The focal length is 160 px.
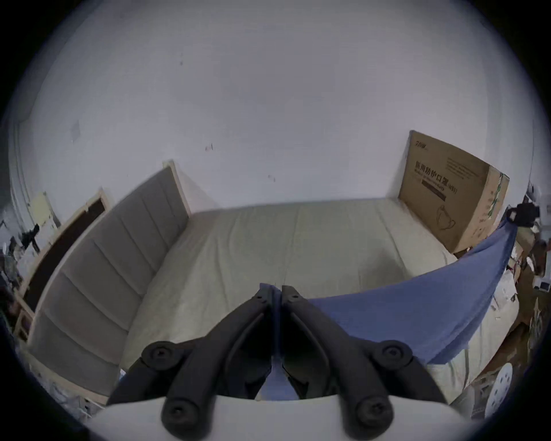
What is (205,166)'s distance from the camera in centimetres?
85.4

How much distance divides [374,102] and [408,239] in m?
0.749

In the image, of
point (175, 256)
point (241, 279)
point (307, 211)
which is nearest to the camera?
point (241, 279)

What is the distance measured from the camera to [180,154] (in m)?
0.797

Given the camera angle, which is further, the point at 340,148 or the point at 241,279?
the point at 340,148

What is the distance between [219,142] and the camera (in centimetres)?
78.1

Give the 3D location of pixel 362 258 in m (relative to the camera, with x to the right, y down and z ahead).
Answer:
(0.350, 0.150, 0.587)

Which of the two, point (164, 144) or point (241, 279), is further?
point (164, 144)

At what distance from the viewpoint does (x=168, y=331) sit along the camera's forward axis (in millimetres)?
395

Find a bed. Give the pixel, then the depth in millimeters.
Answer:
[269,244], 712 millimeters

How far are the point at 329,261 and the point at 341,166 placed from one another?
0.569m

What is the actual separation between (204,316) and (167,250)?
1.478 feet

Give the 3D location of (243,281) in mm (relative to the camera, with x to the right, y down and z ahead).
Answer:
(-119, 219, 563)

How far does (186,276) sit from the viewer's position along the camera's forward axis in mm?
594

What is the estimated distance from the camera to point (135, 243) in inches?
19.95

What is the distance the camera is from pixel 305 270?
57.9 centimetres

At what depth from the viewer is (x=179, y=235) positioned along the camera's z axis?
83.4 cm

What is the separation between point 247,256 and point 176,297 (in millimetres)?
338
